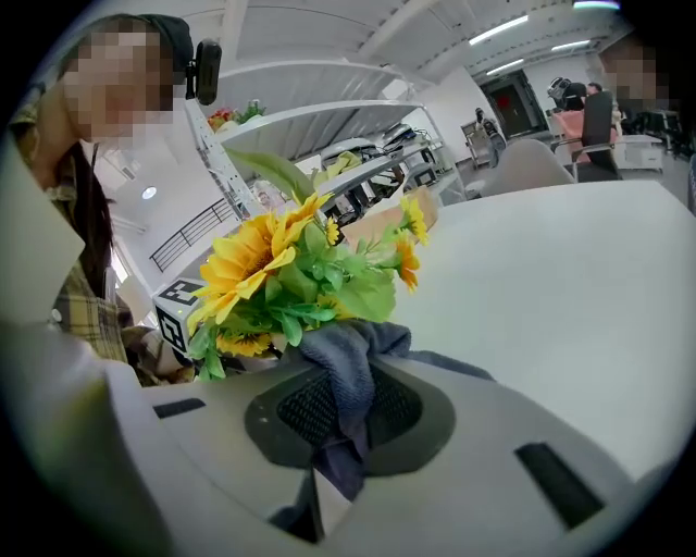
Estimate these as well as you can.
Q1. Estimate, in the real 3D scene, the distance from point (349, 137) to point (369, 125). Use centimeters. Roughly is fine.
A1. About 22 centimeters.

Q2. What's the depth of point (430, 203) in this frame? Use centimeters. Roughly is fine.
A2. About 32 centimeters.

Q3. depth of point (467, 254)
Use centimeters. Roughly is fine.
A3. About 19 centimeters.

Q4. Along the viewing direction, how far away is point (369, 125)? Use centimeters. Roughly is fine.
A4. About 124 centimeters.

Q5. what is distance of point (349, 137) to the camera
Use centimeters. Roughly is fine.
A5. About 132 centimeters.

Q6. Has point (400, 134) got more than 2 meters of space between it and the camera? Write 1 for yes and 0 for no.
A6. 0

